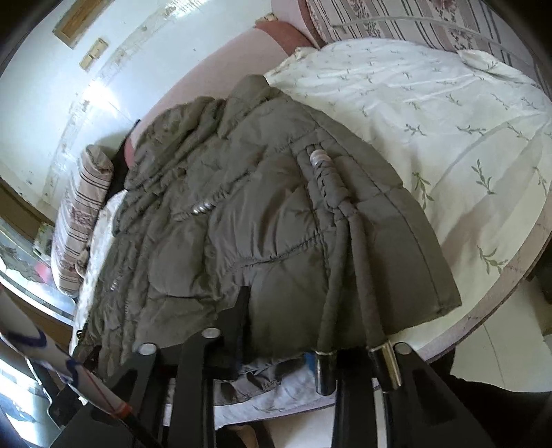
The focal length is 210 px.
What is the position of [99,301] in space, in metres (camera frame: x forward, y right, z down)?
(0.296, -0.335, 0.122)

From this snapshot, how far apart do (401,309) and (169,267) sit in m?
0.17

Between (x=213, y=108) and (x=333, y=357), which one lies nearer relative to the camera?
(x=333, y=357)

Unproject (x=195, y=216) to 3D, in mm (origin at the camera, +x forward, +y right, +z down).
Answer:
(191, -73, -21)

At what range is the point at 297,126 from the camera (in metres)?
0.16

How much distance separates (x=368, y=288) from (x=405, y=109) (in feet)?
0.57

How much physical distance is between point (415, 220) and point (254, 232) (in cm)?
8.2

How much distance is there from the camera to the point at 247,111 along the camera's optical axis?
0.912ft

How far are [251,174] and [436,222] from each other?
13.4 cm

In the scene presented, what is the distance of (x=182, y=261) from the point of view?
0.519 feet

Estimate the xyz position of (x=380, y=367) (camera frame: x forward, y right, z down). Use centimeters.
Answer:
(5.2, 3.3, 4.0)

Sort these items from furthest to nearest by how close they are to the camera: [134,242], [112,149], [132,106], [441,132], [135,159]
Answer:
[112,149], [132,106], [135,159], [134,242], [441,132]

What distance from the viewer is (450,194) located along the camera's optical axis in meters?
0.09

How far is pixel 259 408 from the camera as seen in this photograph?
0.335 feet

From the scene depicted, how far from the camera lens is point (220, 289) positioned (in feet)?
0.42

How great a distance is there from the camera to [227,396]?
9.4cm

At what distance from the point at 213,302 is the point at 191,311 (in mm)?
17

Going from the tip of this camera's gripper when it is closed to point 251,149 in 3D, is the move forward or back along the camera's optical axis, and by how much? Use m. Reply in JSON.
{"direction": "forward", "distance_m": 0.064}

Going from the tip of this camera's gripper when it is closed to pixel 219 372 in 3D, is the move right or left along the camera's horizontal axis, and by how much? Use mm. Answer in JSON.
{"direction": "left", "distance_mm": 20}

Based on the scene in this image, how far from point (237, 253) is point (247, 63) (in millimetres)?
654

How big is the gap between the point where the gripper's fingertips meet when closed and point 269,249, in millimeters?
39

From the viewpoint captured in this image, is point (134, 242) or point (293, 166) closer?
point (293, 166)

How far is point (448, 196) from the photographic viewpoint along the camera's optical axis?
8.8 cm

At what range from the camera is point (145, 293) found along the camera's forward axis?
0.17 meters

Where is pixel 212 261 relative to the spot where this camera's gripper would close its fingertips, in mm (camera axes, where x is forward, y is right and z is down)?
(14, -43, -21)

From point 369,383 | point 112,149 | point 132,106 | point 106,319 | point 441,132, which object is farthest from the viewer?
point 112,149

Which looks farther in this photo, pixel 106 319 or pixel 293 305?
pixel 106 319
